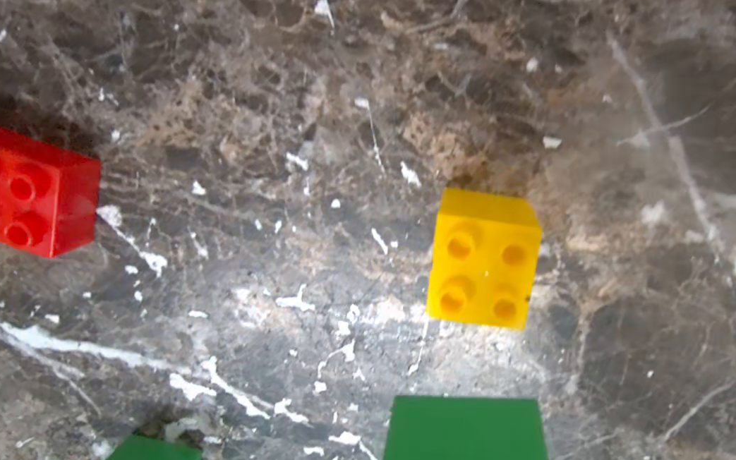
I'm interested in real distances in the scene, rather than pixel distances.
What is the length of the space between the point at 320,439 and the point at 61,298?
0.387ft

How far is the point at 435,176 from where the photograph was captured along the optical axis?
17.4 cm

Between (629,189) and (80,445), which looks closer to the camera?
(629,189)

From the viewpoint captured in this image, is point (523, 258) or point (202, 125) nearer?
point (523, 258)

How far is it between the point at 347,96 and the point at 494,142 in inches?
2.14

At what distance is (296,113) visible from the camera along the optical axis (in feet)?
0.588

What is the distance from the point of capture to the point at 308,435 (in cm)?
21.6

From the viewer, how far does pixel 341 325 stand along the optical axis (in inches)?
7.80

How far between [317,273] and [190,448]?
9.9cm

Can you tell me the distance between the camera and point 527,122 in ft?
0.529

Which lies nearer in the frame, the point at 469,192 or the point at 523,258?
the point at 523,258

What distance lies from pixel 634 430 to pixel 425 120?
0.486 ft

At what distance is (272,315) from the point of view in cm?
20.3

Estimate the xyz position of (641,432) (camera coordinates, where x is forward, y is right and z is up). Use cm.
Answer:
(18.3, 11.6, -8.1)

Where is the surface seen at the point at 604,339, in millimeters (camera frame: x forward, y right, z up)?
(175, 95, -41)

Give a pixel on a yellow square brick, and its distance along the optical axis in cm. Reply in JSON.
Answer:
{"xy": [485, 258], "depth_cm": 13.8}

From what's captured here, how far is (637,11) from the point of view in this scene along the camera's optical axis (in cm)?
14.4

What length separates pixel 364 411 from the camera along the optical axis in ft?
0.679
